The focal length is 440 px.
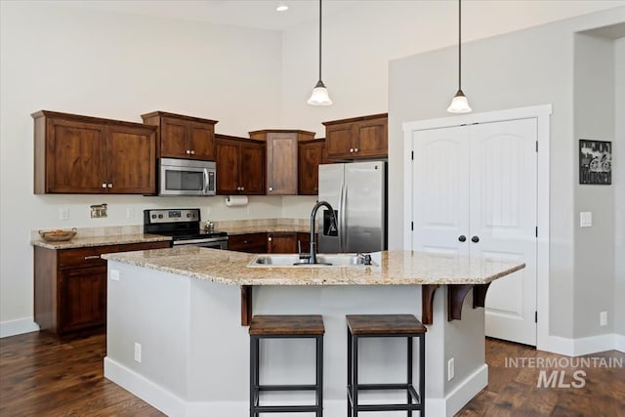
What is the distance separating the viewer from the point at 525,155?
3.87 meters

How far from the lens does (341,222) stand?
5.10m

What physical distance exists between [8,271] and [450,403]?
4.19 metres

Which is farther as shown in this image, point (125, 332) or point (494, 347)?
point (494, 347)

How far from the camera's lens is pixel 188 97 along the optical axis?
5.78 m

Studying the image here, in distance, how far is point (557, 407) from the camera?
278 centimetres

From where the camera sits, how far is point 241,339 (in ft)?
8.39

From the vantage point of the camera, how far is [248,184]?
611 centimetres

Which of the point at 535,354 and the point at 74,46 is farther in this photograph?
the point at 74,46

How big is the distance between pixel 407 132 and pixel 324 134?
1.92 meters

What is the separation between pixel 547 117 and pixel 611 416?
7.53 ft

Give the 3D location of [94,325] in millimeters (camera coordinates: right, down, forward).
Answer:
(-2115, 1135, 4297)

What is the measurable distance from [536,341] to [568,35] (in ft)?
8.46

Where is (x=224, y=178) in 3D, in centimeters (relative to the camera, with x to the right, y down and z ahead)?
(-116, -40, 582)

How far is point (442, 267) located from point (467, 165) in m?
1.94

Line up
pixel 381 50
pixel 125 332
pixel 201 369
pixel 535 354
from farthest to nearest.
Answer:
pixel 381 50, pixel 535 354, pixel 125 332, pixel 201 369

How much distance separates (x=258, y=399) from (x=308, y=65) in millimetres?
5171

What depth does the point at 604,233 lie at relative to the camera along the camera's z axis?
151 inches

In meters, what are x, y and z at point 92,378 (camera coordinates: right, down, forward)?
(-1.59, 1.23, 3.21)

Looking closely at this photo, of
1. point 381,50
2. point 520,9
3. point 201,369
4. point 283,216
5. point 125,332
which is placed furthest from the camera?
point 283,216

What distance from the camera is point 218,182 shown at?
5.75 metres

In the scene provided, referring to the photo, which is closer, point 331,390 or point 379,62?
point 331,390

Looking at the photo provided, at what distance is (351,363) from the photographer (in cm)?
251
